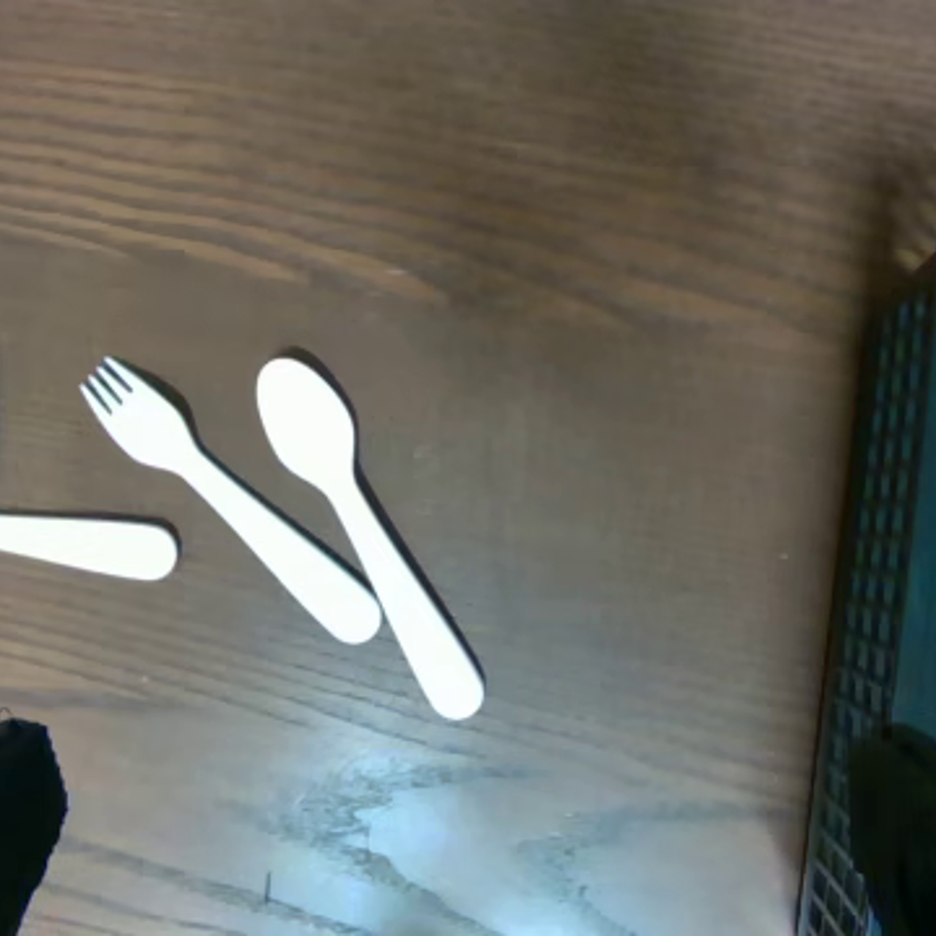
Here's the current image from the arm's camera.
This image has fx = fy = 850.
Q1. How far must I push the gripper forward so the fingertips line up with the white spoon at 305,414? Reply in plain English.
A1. The white spoon at 305,414 lies ahead of the gripper tips, along the gripper axis, by 24.8 cm.

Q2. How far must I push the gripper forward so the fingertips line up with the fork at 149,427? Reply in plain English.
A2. The fork at 149,427 lies ahead of the gripper tips, along the gripper axis, by 24.9 cm.

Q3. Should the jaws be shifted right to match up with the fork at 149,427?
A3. No

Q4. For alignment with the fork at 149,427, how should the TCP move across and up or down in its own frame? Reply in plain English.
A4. To center the fork at 149,427 on the tool axis, the gripper moves 12.0 cm left and 6.5 cm down.

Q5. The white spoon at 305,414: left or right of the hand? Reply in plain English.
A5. Relative to my fingers, the white spoon at 305,414 is on my left.

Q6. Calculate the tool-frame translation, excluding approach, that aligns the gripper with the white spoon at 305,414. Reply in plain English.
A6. To line the gripper up with the white spoon at 305,414 in its own frame, it should move 5.5 cm left and 5.9 cm down.

